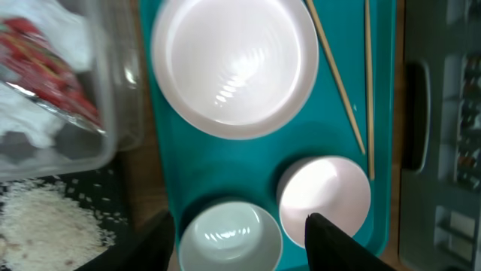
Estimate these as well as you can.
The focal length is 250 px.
Is the white bowl at 323,187 less than 5 inches from where the fingers end? Reply YES or NO.
Answer:
NO
Is the wooden chopstick at 346,98 less than 20 inches from where the fingers end? Reply YES or NO.
Answer:
YES
